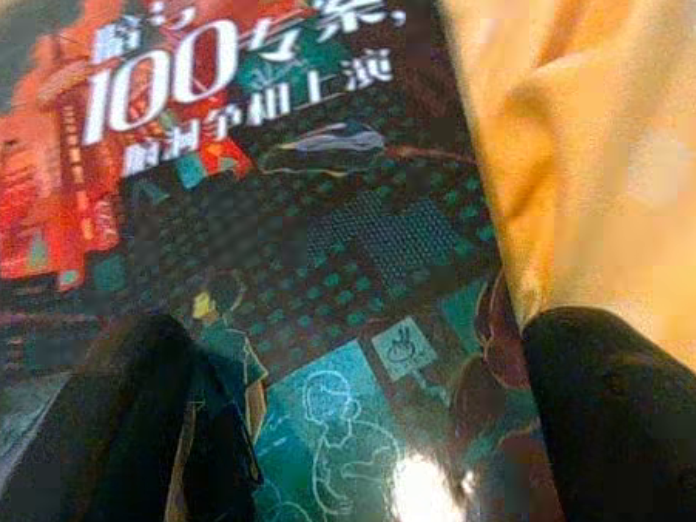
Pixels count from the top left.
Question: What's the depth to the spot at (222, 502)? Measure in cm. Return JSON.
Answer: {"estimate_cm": 9.5}

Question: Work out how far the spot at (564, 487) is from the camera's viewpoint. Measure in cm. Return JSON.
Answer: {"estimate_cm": 9.0}

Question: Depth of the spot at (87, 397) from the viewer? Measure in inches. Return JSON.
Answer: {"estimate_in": 2.8}

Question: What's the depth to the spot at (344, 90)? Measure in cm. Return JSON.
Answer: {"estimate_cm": 12.0}

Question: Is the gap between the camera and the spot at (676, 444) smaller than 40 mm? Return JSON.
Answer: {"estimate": false}

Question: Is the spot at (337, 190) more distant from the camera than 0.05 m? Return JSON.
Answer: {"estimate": true}

